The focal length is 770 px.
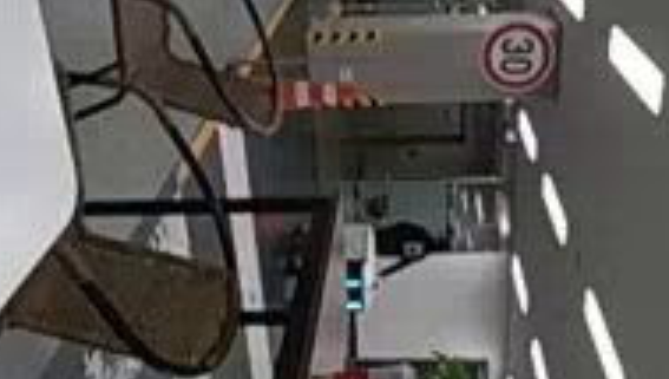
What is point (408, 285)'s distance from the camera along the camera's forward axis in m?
10.440

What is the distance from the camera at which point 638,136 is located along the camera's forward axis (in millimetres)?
5042

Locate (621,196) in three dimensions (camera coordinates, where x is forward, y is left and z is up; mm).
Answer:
(5462, -2072, -50)

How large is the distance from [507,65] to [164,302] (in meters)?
4.172

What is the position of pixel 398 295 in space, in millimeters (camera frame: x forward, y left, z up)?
(10465, -880, -1434)

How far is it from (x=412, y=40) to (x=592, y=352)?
10.038ft

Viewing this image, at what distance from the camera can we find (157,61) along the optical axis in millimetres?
2094

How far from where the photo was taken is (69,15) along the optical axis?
9.241 feet

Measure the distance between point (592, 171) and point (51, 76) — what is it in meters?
6.036

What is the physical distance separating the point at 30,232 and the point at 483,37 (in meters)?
5.032

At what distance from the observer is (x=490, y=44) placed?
5.253 m

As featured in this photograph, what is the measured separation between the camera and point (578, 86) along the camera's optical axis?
6.518 meters

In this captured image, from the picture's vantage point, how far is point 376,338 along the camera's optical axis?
34.621ft

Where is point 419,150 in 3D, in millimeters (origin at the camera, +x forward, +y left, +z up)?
(10025, -1124, 514)

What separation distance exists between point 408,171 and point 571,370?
12.320 ft

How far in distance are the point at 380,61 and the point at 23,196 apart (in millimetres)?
5299

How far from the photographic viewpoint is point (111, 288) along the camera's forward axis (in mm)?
1572

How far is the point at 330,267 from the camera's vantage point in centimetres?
150.5
